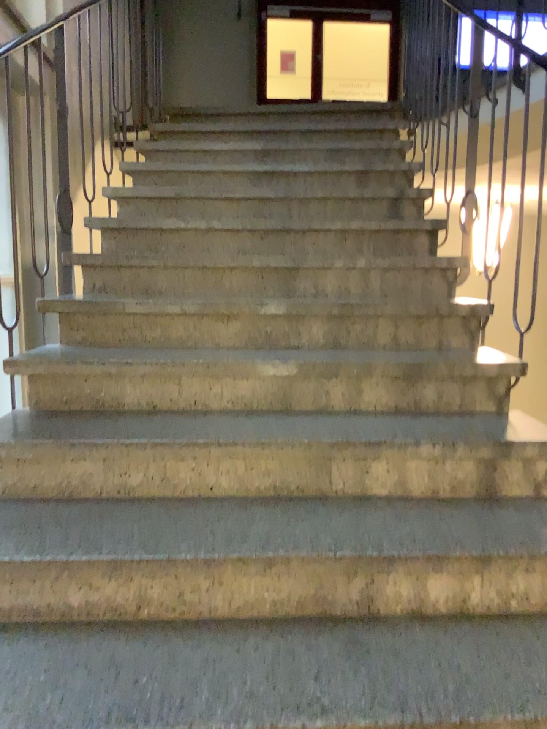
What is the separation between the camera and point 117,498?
1.62 meters

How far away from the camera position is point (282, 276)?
2414 millimetres

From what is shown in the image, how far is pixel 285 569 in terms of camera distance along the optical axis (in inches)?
53.7

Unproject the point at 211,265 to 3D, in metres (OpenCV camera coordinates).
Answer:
(-0.25, -0.37, 2.43)

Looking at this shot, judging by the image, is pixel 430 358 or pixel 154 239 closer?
pixel 430 358

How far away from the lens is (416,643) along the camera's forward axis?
1271mm

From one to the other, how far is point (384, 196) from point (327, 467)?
5.81ft

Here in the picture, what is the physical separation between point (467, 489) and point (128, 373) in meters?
1.05

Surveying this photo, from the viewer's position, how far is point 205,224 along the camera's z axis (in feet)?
8.91

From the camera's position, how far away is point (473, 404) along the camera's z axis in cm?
189

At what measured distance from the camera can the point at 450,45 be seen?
2.76m

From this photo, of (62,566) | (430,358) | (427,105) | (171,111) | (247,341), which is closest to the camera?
(62,566)

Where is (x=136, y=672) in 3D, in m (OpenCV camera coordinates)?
(-0.26, 0.61, 1.17)

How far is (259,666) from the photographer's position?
3.89 ft

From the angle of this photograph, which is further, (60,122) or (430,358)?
(60,122)

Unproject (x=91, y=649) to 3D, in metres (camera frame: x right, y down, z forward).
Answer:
(-0.37, 0.60, 1.23)

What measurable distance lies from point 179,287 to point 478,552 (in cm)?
148

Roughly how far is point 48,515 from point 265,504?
21.3 inches

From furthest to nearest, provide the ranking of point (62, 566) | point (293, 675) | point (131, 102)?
point (131, 102) → point (62, 566) → point (293, 675)

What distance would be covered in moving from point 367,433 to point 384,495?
7.4 inches

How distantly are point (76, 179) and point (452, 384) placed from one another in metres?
1.75

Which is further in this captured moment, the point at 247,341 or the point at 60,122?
the point at 60,122

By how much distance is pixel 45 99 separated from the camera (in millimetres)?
2430
